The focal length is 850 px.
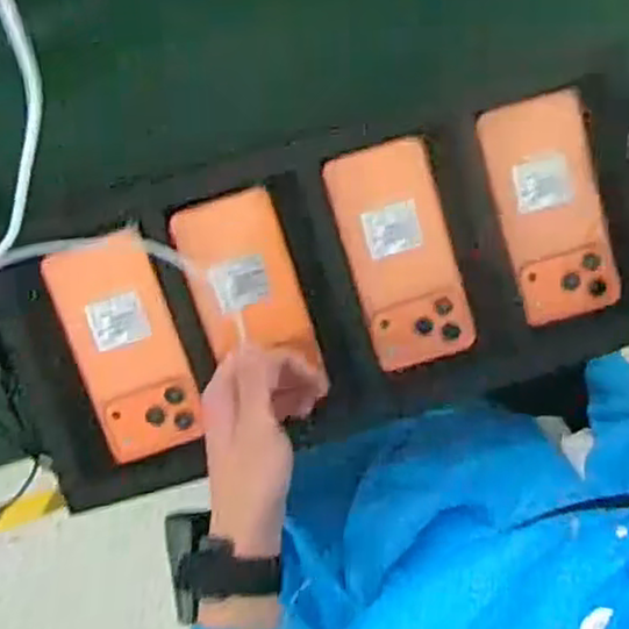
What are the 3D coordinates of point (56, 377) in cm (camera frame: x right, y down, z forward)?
(-19.1, 4.6, 63.7)

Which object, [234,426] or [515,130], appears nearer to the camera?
[234,426]

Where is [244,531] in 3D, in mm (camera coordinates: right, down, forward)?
(-42, 132, 523)

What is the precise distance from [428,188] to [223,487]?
0.260 metres

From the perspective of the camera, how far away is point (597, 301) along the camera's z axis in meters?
0.636

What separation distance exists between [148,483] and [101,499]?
3.6 cm

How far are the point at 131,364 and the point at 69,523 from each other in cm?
25.4

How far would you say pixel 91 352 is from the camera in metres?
0.631

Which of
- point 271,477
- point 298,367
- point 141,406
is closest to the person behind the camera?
point 271,477

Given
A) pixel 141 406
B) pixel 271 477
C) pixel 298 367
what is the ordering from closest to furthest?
pixel 271 477, pixel 298 367, pixel 141 406

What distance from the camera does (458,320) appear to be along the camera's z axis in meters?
0.641

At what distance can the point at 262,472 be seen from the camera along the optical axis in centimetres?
52.7

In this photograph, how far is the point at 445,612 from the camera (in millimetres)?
425

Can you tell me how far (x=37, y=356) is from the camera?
636 mm

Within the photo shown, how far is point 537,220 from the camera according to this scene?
0.634 metres

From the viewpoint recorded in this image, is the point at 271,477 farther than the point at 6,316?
No

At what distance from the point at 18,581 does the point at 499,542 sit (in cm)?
51.5

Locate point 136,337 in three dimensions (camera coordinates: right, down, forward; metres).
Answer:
(-0.132, 0.017, 0.635)

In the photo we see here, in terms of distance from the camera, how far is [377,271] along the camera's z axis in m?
0.636

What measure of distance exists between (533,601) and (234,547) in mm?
187

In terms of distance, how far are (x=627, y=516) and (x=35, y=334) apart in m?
0.424

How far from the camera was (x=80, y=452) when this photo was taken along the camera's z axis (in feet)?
2.108

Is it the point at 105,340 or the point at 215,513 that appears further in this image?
the point at 105,340
